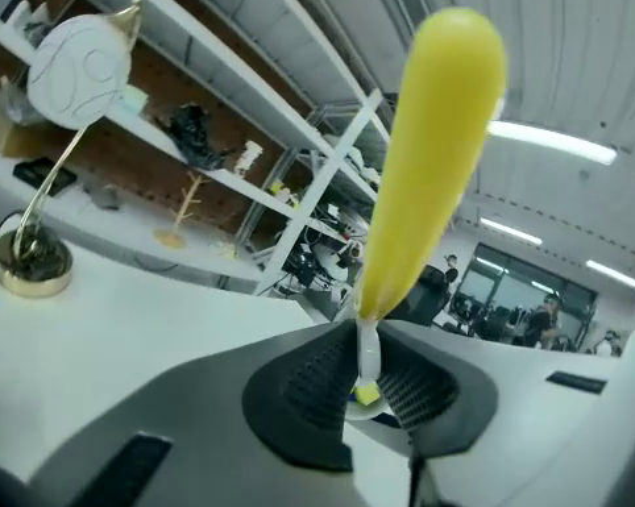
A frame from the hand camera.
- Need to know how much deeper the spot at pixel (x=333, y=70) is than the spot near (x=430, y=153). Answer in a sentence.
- The depth offset of the spot at pixel (x=333, y=70) relative to the spot near (x=430, y=153) is 0.871 meters.
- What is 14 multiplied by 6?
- 14 multiplied by 6 is 84.
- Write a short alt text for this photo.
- A gripper holds up a long yellow object above a white table in a workshop-like room.
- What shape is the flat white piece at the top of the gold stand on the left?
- It is roughly round, like a disc.
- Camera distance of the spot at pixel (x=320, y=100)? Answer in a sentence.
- The camera is separated from the spot at pixel (x=320, y=100) by 1.377 meters.
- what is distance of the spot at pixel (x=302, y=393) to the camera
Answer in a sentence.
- From the viewpoint of this photo, the spot at pixel (x=302, y=393) is 0.079 meters away.
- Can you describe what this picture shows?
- A dark gripper grasps a yellow object with a rounded end over a white table, with cluttered white shelves on the left and people near a glass partition in the background.
